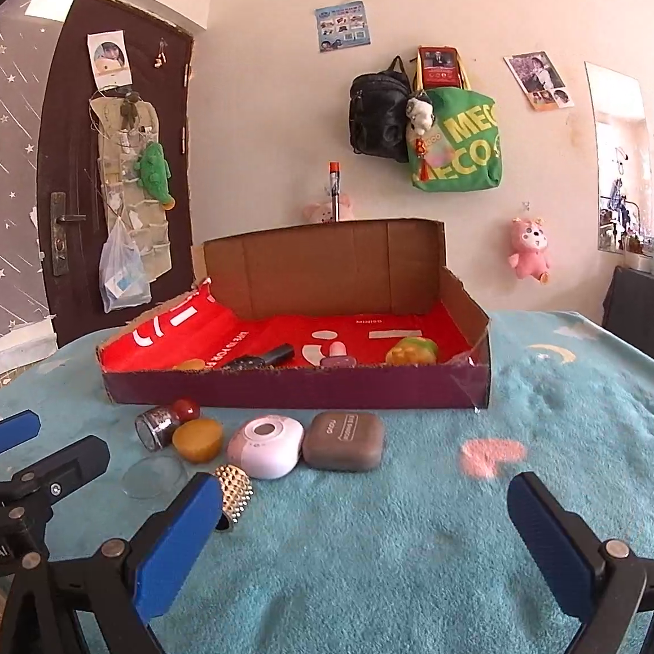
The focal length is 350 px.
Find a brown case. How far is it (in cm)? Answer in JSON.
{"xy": [343, 442], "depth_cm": 20.3}
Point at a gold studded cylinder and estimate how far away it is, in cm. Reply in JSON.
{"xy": [235, 492], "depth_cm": 16.2}
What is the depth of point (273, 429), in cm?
20.9
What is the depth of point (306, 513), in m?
0.173
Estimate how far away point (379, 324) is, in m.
0.462
